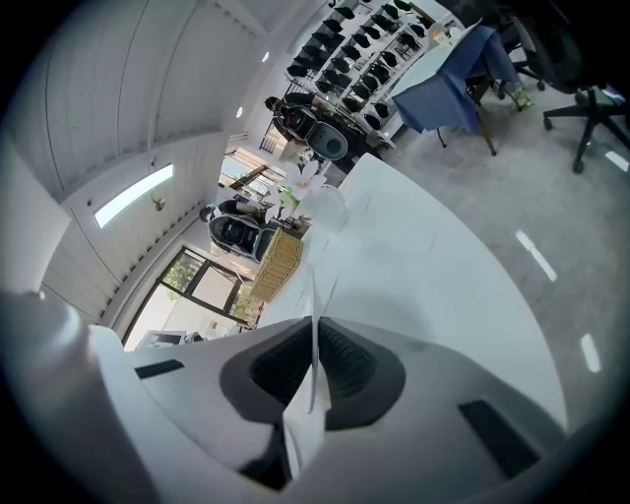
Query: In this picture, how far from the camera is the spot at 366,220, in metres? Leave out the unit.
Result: 0.220
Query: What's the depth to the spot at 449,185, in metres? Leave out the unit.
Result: 0.870
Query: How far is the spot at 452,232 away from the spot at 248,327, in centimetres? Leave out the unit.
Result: 330.5
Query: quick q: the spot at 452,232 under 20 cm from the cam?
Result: yep
